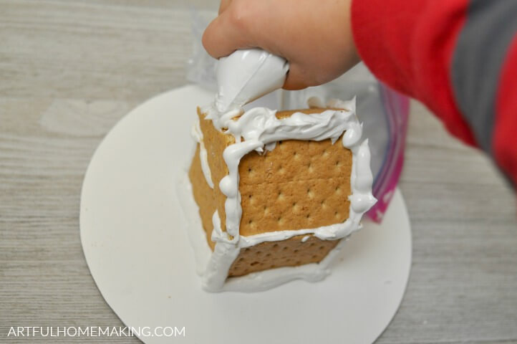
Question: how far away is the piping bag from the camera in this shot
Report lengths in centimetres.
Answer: 36.1cm.

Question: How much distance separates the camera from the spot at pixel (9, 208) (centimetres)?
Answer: 41.7cm.

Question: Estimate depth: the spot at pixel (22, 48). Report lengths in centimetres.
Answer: 47.5cm.

